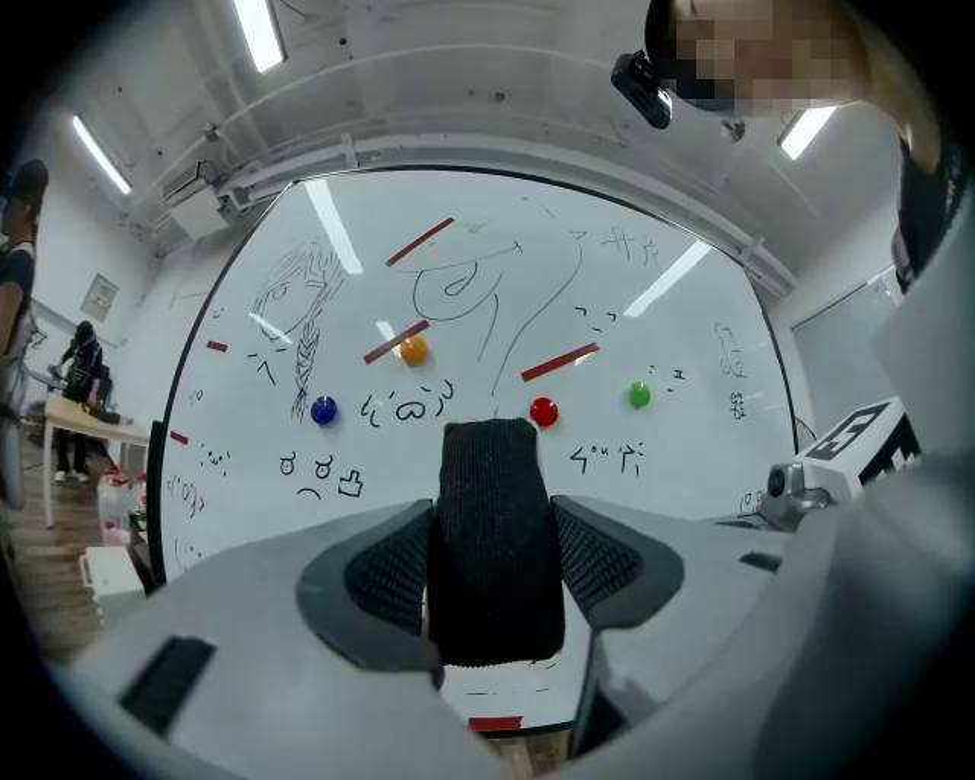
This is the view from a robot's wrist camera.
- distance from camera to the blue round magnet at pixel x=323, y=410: 8.0 inches.
